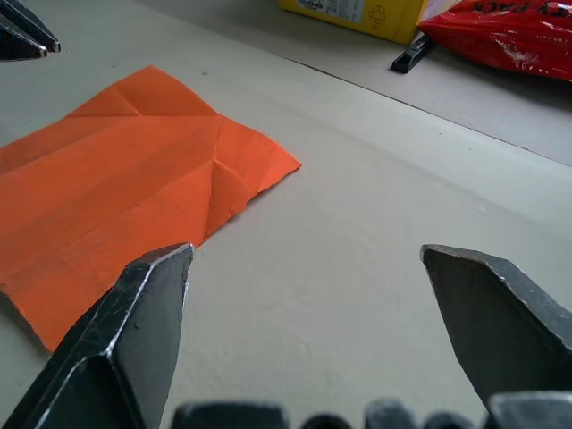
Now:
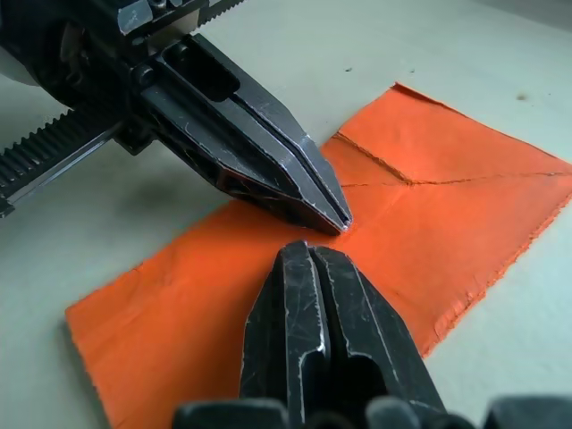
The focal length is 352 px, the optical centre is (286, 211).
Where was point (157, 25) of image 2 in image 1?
out of view
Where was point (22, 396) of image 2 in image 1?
out of view
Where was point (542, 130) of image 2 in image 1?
[207, 88]
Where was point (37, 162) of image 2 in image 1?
out of view
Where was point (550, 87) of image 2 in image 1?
[220, 69]
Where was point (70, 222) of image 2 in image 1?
out of view
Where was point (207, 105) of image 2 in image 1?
out of view
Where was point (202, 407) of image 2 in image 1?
on the gripper
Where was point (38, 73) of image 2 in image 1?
out of view
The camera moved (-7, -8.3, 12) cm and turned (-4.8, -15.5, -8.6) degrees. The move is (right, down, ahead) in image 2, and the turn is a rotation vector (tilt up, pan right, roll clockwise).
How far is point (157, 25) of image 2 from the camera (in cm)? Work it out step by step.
In image 1: out of view, so can't triangulate
Depth by eye ~ 9.1 cm
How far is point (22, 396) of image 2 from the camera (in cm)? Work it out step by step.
In image 1: out of view, so can't triangulate
Depth by eye ~ 9.1 cm
